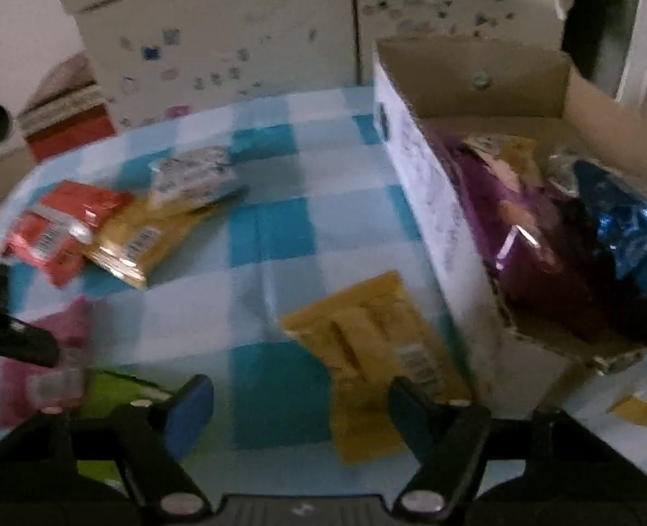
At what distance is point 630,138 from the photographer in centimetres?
24.7

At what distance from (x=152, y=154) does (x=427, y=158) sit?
25.7cm

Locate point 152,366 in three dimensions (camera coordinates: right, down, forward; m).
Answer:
(-0.092, 0.055, 0.202)

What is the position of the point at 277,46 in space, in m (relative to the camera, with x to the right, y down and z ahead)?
(-0.042, -0.211, 0.357)

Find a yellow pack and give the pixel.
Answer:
[367, 351]

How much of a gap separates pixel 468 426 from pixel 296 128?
313 millimetres

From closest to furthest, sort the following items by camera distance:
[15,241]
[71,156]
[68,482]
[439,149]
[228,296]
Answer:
[68,482] < [439,149] < [228,296] < [15,241] < [71,156]

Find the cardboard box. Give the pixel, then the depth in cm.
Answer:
(422, 176), 22.5 cm

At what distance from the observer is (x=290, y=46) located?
360mm

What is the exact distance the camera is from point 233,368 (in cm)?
19.8

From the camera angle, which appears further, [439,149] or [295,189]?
[295,189]

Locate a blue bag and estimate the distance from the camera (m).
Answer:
(631, 234), 0.146 m

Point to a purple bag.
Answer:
[514, 224]

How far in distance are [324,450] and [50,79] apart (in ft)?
2.44

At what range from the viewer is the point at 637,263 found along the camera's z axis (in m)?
0.15

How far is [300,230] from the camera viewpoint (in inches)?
10.27

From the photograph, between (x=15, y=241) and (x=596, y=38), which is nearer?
(x=15, y=241)

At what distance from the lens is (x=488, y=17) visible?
359mm

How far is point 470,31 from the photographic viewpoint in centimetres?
37.1

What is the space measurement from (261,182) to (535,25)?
371 mm

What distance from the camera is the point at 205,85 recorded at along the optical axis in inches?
14.63

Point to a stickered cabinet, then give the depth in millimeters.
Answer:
[252, 27], 338 millimeters
